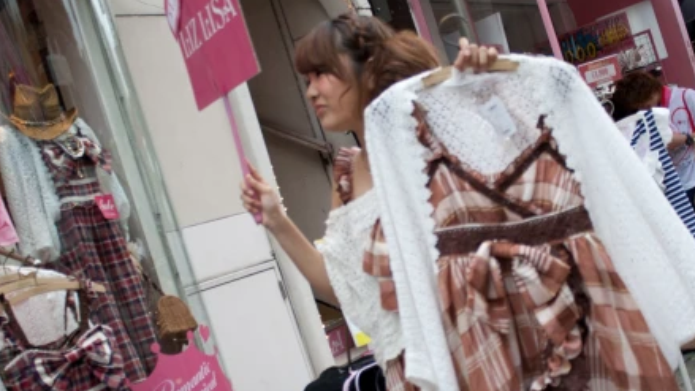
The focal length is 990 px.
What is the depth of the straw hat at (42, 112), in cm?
451.2
